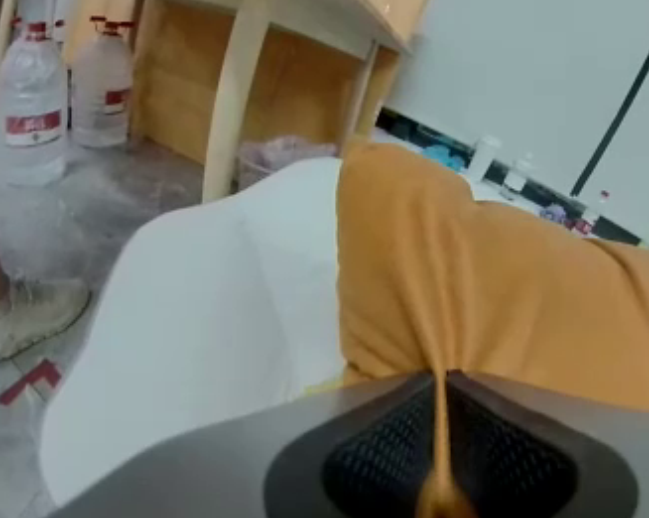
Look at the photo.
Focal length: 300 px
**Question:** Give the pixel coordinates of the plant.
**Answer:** not visible

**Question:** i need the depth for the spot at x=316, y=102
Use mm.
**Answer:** 1056mm

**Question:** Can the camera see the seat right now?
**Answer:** yes

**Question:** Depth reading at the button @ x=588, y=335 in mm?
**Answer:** no button in this image

